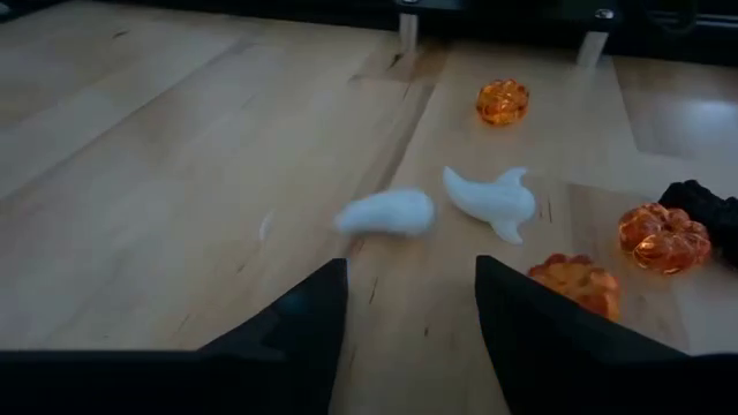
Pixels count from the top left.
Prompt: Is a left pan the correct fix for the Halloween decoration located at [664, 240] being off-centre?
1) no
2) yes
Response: 1)

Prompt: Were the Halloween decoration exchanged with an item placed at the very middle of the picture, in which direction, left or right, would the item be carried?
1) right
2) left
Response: 1)

